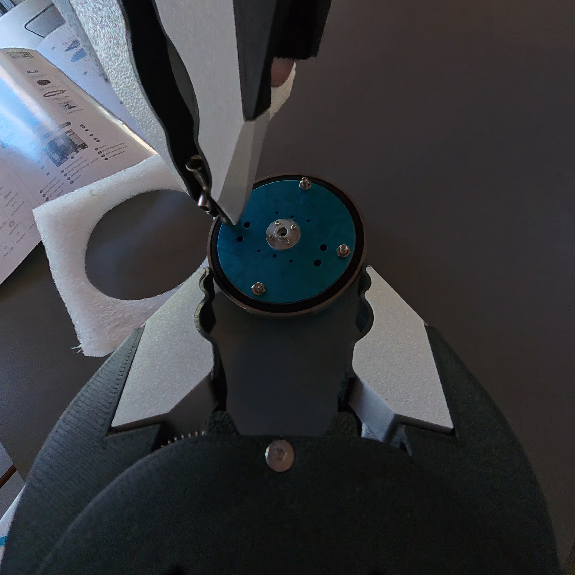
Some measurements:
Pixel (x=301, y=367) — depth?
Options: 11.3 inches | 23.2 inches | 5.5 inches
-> 5.5 inches
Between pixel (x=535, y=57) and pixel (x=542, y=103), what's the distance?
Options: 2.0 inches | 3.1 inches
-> 2.0 inches
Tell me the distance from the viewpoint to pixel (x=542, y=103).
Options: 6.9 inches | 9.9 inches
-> 6.9 inches
